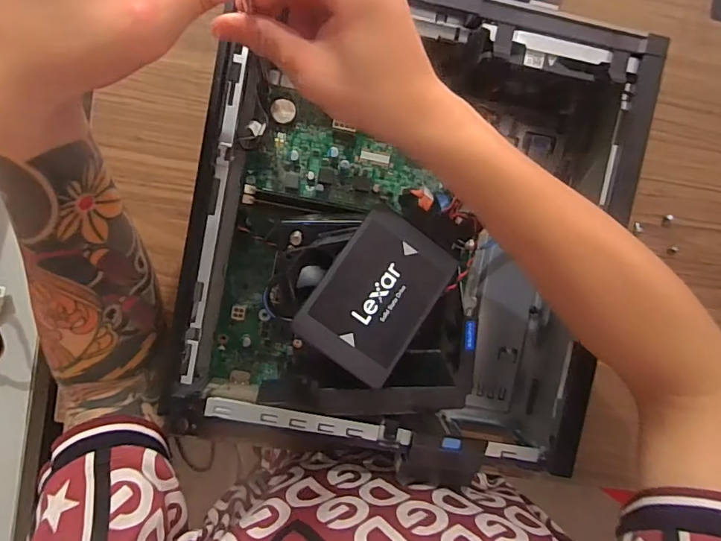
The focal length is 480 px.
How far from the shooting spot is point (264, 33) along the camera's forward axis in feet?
0.82

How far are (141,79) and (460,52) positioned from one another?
0.26m

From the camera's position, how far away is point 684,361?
0.882ft

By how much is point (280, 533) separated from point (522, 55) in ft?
1.15

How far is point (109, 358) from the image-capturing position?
30.6 cm

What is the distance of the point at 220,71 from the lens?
0.30m

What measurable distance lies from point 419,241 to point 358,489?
0.18 m

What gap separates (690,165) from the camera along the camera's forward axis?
427 millimetres

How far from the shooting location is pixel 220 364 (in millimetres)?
401

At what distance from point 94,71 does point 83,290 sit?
0.437ft

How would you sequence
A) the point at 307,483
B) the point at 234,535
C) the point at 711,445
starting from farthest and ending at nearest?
the point at 307,483, the point at 234,535, the point at 711,445

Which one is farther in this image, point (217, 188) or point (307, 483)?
point (307, 483)

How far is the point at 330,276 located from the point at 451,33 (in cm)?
19.0

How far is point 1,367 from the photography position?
0.39m

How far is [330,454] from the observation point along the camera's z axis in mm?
414

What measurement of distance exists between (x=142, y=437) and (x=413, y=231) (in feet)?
0.72

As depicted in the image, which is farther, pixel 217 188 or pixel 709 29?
pixel 709 29

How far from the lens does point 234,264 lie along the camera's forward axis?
0.39 meters

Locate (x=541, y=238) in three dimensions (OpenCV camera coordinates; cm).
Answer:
(10.3, -1.8, 27.1)

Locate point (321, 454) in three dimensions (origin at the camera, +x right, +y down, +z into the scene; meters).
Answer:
(-0.034, 0.159, 0.411)

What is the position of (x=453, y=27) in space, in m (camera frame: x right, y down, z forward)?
(0.065, -0.168, 0.329)

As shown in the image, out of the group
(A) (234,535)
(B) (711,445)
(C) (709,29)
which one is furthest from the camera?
(C) (709,29)

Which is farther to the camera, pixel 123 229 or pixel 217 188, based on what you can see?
pixel 217 188
